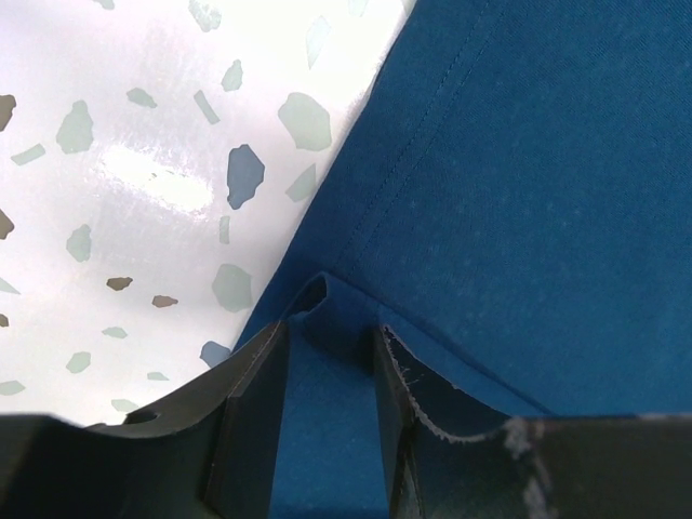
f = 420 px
The depth of point (397, 464) is 85 millimetres.
Between point (461, 346) and point (95, 442), the one more in the foreground is point (95, 442).
From the viewpoint of this photo, point (242, 442) is 85 millimetres away.
The camera sees the navy cloth @ (541, 195) at a depth of 158 millimetres.
The distance between the lens and point (388, 237) is 156 millimetres.
